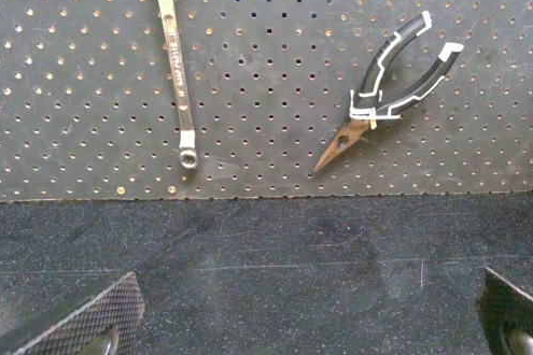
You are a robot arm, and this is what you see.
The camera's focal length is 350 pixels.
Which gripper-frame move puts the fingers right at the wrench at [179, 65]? Left 118 millimetres, then up 16 millimetres, then forward 224 millimetres.
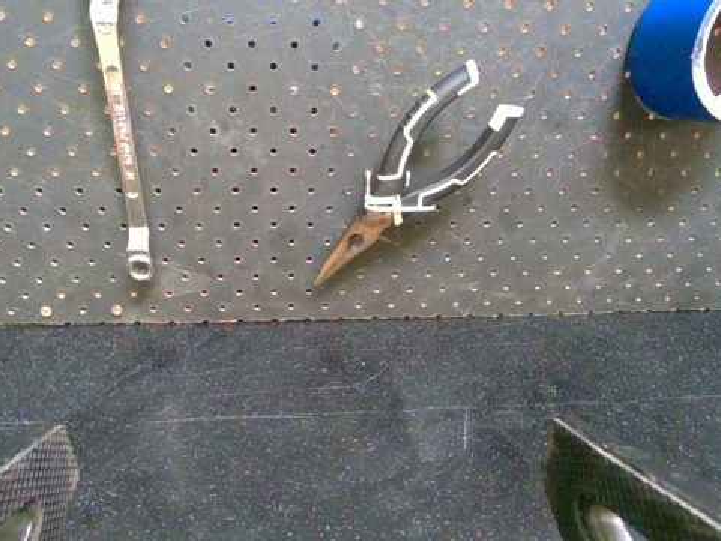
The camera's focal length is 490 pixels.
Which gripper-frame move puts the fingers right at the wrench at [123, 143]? Left 121 millimetres, then up 12 millimetres, then forward 224 millimetres.
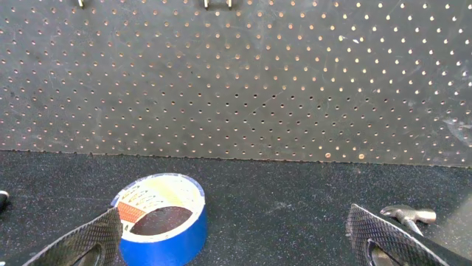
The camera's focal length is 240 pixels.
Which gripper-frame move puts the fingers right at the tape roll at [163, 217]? Left 87 millimetres, then down 146 millimetres, then forward 130 millimetres.
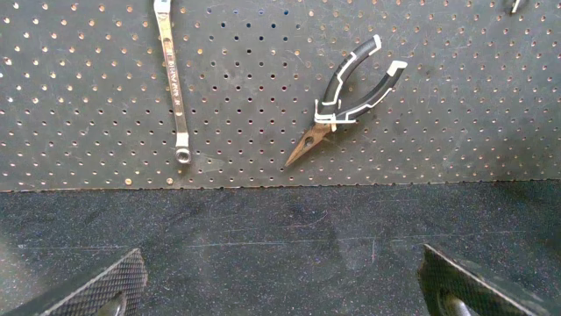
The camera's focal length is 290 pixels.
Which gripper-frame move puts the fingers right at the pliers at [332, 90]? Right 46 millimetres, then up 5 millimetres, then forward 233 millimetres.
